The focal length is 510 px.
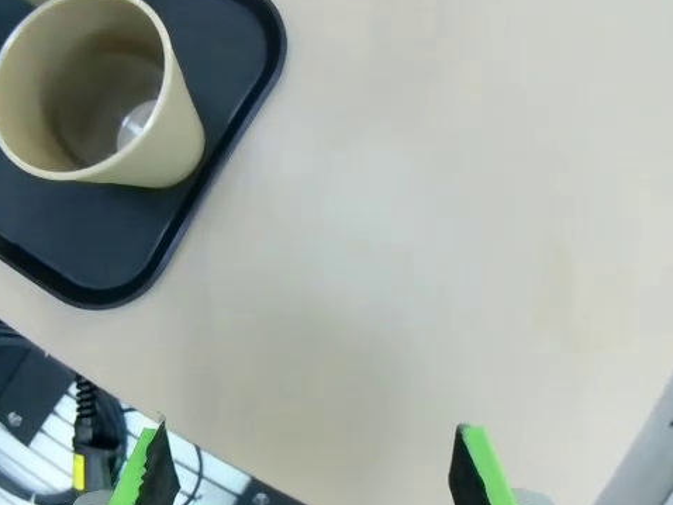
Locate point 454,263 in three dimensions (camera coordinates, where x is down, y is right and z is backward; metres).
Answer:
(0.007, 0.086, -0.371)

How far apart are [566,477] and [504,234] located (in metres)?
0.222

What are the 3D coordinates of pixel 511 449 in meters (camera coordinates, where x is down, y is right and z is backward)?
(0.158, 0.146, -0.382)

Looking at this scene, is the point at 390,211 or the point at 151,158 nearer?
the point at 151,158

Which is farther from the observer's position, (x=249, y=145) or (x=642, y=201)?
(x=642, y=201)

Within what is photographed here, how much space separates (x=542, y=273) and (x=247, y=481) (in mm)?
358

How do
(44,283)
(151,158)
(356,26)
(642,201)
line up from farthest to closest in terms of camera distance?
(642,201) > (356,26) > (44,283) > (151,158)

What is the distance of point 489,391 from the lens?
14.88 inches

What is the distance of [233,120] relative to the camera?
1.140 feet

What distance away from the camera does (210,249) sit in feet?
1.157

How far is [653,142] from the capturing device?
390 millimetres

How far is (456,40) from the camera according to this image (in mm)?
367

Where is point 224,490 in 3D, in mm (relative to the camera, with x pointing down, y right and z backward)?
(252, -117, -495)

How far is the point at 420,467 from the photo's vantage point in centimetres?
37.4

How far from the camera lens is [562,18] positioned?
377 mm

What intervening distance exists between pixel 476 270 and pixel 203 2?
28.5 cm

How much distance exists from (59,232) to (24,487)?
0.361 m

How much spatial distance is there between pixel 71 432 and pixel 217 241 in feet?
1.034

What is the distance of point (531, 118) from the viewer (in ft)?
1.230

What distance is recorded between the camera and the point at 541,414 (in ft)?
1.260

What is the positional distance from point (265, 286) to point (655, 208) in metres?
0.339

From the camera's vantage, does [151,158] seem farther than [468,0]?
No

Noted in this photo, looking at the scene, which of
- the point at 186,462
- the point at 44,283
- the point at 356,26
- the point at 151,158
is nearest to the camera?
the point at 151,158
